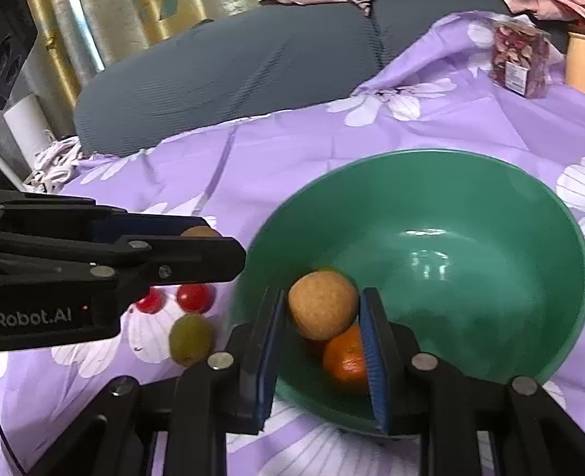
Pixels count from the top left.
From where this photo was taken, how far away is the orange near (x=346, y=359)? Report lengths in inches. 7.0 inches
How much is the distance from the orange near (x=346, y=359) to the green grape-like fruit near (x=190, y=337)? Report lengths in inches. 4.7 inches
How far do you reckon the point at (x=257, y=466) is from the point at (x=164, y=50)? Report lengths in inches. 30.2 inches
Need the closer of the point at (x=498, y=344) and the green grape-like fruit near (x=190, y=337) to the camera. the point at (x=498, y=344)
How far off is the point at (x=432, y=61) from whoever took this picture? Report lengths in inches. 19.2 inches
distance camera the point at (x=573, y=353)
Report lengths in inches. 6.0 inches
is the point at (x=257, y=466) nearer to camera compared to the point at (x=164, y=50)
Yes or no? yes
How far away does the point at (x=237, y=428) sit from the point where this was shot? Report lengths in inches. 2.7 inches
